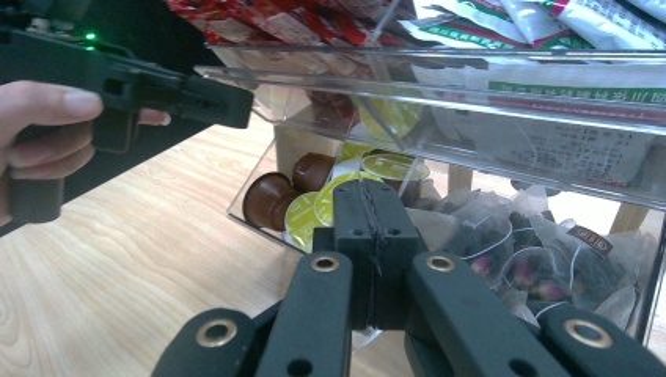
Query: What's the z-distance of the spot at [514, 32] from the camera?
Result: 15.5cm
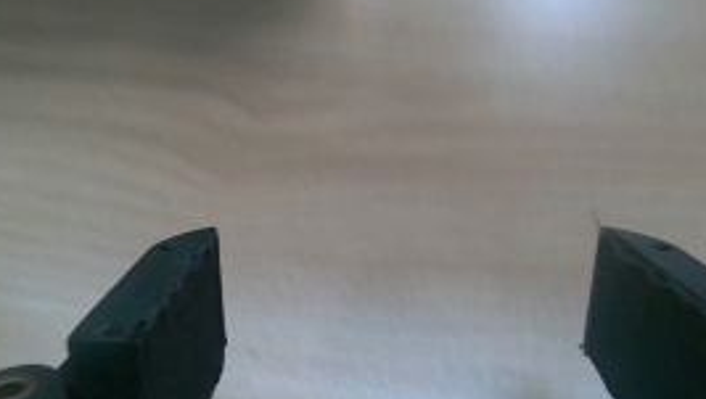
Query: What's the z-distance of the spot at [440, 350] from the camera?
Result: 12.9cm
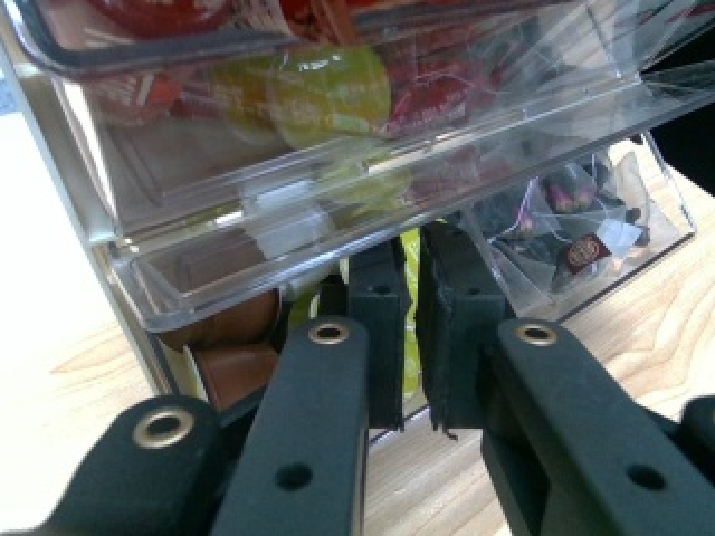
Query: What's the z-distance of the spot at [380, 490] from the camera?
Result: 22.4cm
